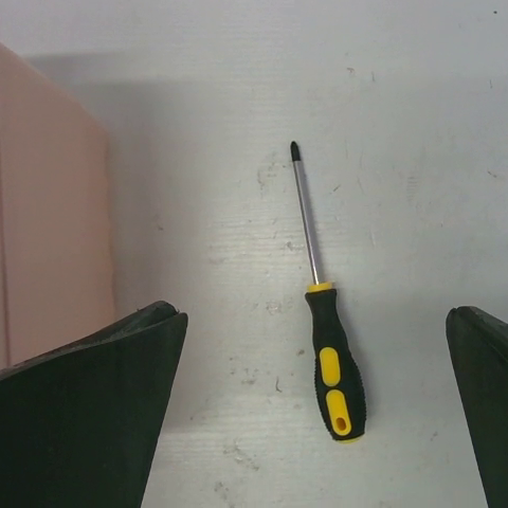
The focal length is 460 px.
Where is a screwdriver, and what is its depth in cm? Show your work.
Pixel: (337, 373)
Endpoints: (291, 146), (349, 441)
Apparent span = √((349 − 291)² + (441 − 146)²) = 301 px
Actual span ≈ 19.7 cm
Distance from the camera = focal length × actual span ÷ apparent span = 460 × 19.7 ÷ 301 = 30.1 cm
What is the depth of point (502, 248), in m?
0.31
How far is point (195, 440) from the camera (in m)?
0.32
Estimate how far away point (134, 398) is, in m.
0.11
